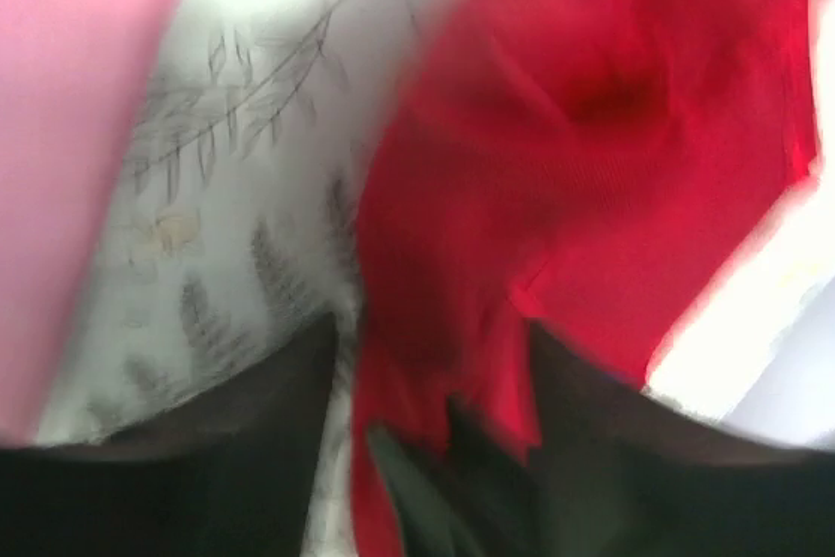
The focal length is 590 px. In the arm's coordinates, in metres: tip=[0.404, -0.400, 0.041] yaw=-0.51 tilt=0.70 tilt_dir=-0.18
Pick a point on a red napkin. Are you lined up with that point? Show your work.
Red napkin: pixel (603, 120)
Where the gripper would land if lowered straight down: (415, 315)
Error right in the picture: about 0.055 m
Error up in the picture: about 0.042 m
Picture right, in the arm's axes = (cos(yaw), sin(yaw)) = (cos(-0.51), sin(-0.51)) = (0.873, -0.488)
Picture up, in the arm's axes = (-sin(yaw), cos(yaw)) = (0.488, 0.873)
Move = error right * picture right + error up * picture up = 0.055 * (0.873, -0.488) + 0.042 * (0.488, 0.873) = (0.069, 0.010) m
Goal = tip + move = (0.404, -0.400) + (0.069, 0.010) = (0.473, -0.390) m
Length of the move = sqrt(0.069^2 + 0.010^2) = 0.070 m
Lined up (within 0.02 m)? 0.070 >= 0.02, so no
